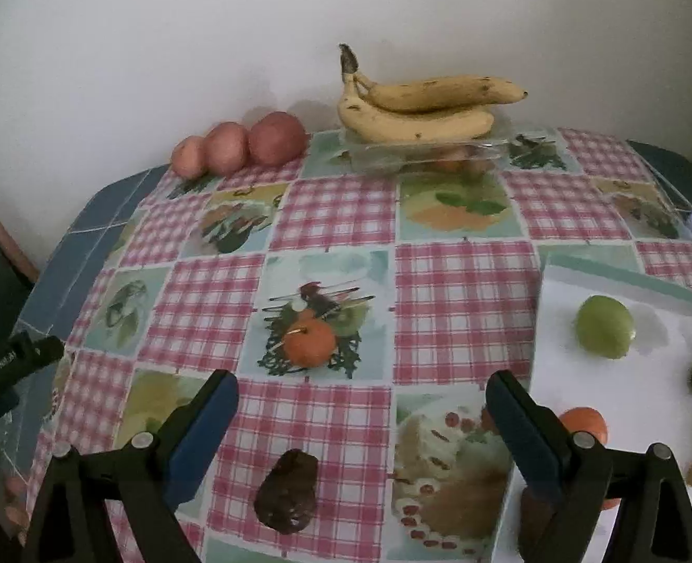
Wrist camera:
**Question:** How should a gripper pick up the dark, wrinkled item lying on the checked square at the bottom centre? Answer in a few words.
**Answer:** Gently, from both sides, without squeezing

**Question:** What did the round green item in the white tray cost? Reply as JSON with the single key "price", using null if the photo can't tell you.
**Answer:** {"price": null}

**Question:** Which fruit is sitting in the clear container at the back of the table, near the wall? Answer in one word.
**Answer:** Bananas

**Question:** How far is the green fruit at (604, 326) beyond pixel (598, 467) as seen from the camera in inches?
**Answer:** 4.5

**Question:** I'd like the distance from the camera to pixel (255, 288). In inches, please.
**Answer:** 11.2

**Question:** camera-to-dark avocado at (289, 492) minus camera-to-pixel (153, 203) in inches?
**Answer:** -11.2

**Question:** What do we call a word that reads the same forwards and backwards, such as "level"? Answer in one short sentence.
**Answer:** It is called a palindrome.

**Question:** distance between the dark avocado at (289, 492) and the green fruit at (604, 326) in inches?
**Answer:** 8.9

